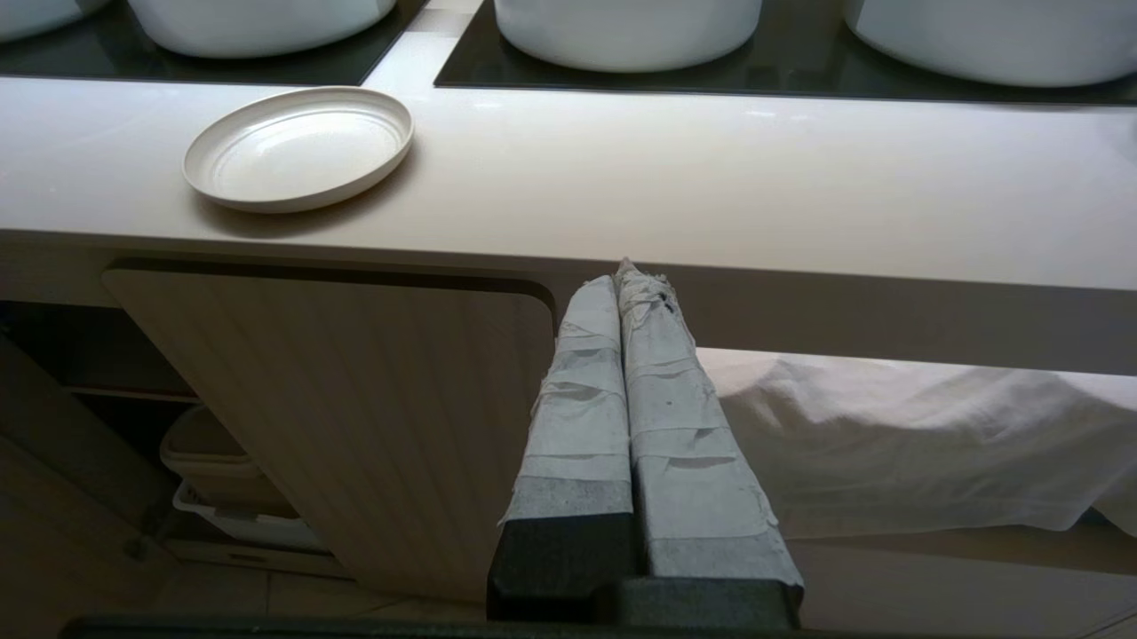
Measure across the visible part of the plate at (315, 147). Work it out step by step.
Real size: about 19.4 cm
Edge pixels: (185, 176), (412, 126)
Apparent size = sqrt((412 - 185)^2 + (176 - 126)^2) = 232 px
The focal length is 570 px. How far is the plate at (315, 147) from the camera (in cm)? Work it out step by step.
Distance = focal length * real size / apparent size = 570 * 19.4 / 232 = 47.7 cm
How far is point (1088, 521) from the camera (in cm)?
75.5
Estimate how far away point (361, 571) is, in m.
1.01
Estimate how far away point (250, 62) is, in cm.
66.9
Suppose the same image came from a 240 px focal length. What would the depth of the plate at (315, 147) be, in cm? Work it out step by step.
Distance = focal length * real size / apparent size = 240 * 19.4 / 232 = 20.1 cm
